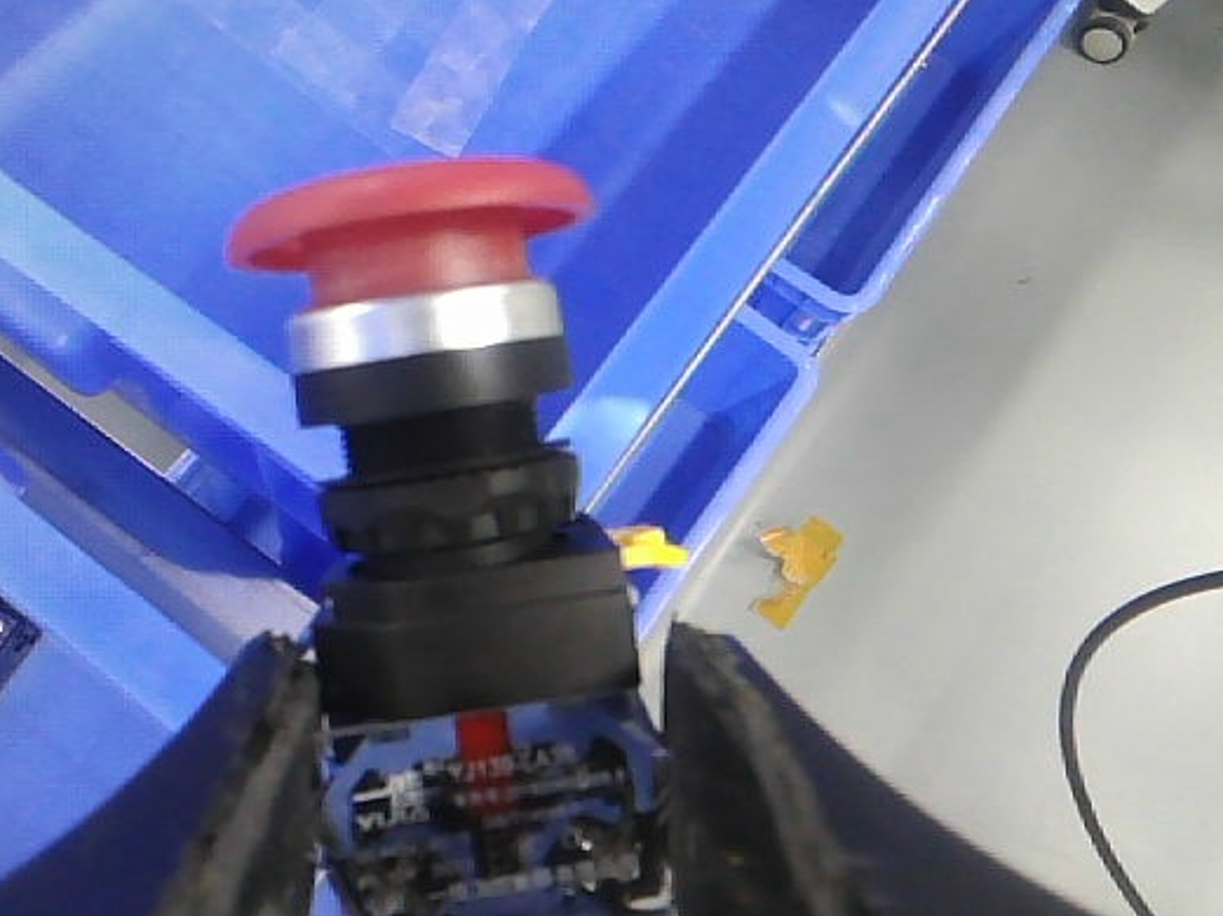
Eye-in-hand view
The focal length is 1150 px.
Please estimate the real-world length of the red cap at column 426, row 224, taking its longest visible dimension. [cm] 3.6cm
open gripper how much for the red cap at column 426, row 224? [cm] 1.1cm
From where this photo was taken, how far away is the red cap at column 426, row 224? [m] 0.105m
